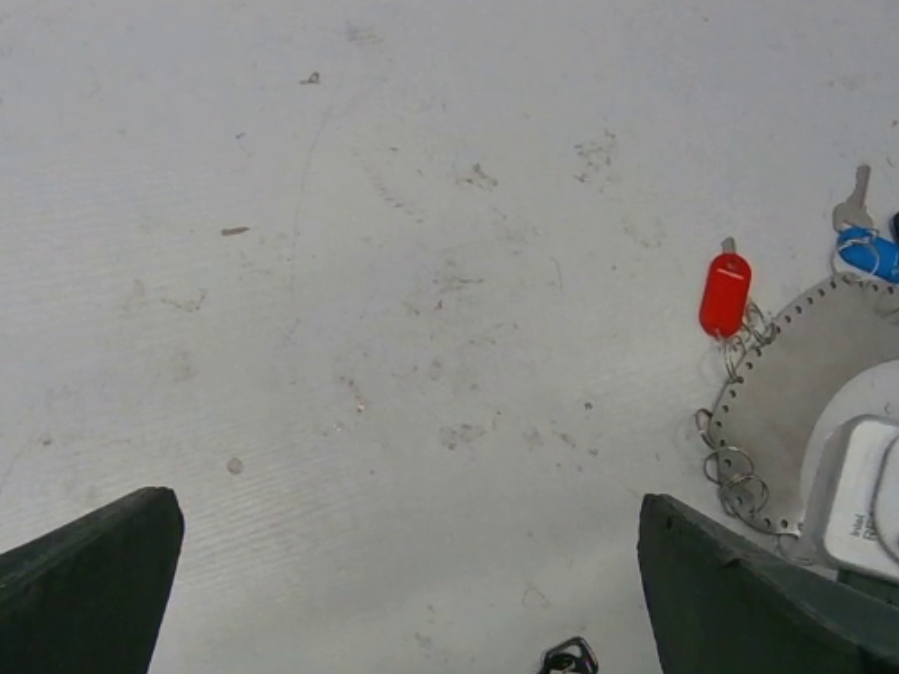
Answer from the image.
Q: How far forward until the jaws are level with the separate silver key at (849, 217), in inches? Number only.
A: 11.3
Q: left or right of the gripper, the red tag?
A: right
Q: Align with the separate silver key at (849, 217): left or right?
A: right
